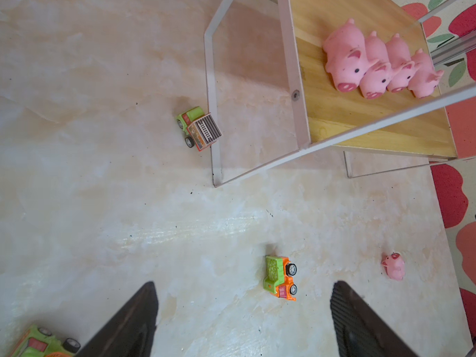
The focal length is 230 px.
How far sideways must you move the gripper to be aligned with the grey-backed truck at (200, 128)? Left 4.7 cm.
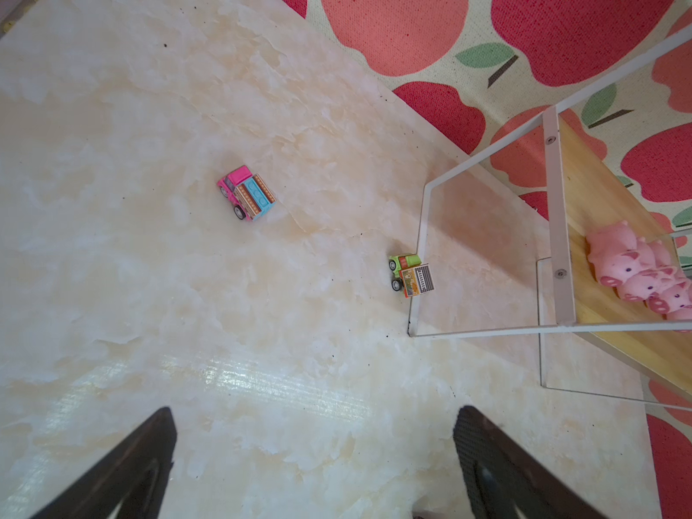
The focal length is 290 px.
How far sideways must you move the gripper to be aligned with the green toy truck at (411, 273)? Right 10.8 cm.
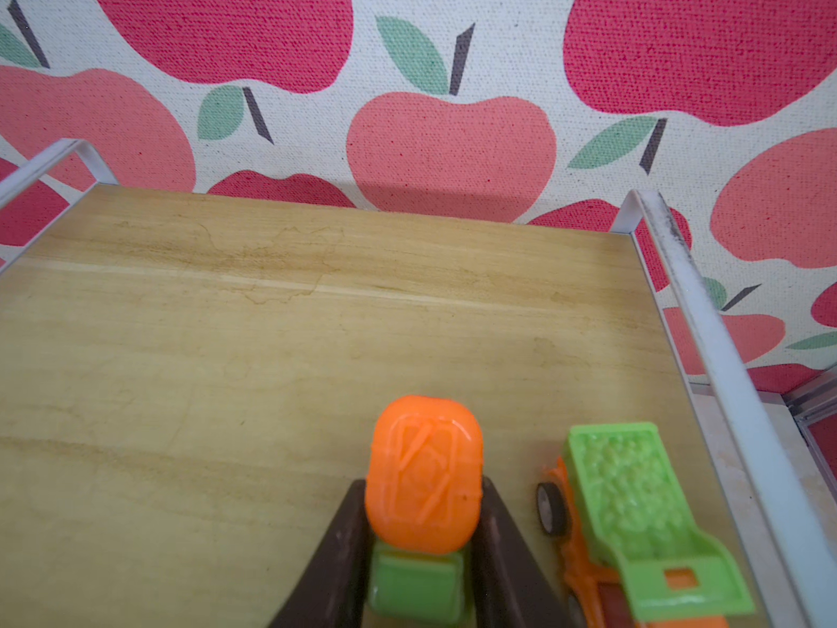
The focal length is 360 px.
How far sideways must you move the gripper to be aligned with the green truck at (628, 482)? Right 5.1 cm.
